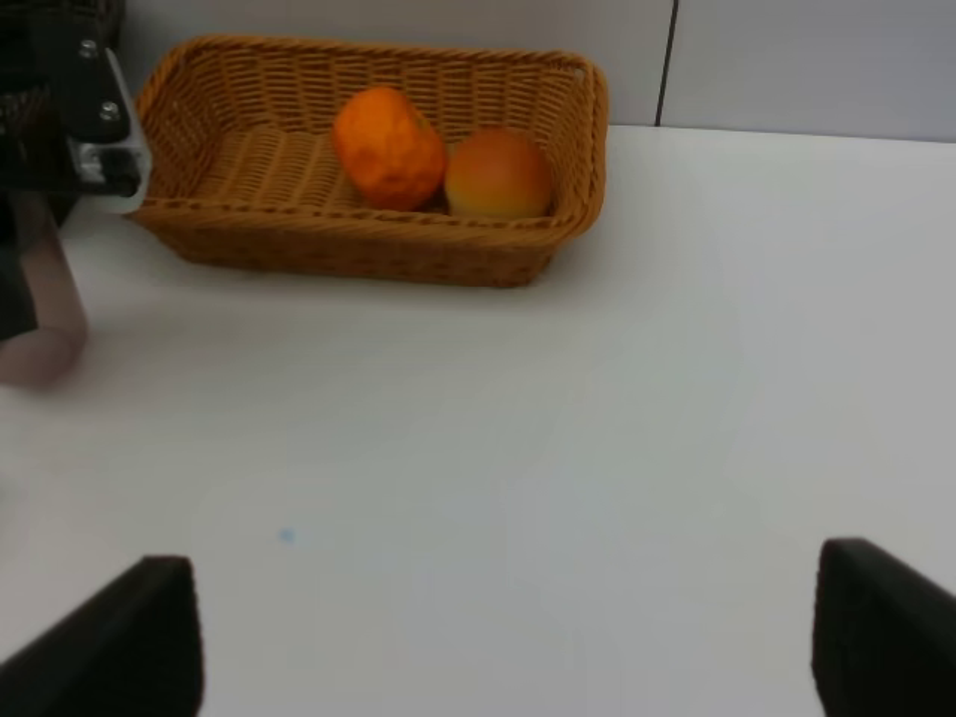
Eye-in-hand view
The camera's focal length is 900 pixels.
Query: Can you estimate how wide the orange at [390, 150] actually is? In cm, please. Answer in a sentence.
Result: Side to side, the width of the orange at [390, 150] is about 7.3 cm.
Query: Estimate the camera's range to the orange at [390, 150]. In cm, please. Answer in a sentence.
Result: The camera is separated from the orange at [390, 150] by 52.6 cm.
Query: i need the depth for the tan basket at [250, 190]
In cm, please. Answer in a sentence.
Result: The tan basket at [250, 190] is at a depth of 60.1 cm.
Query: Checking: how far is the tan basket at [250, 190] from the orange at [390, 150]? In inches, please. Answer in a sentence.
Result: As the crow flies, the tan basket at [250, 190] to the orange at [390, 150] is 4.9 in.
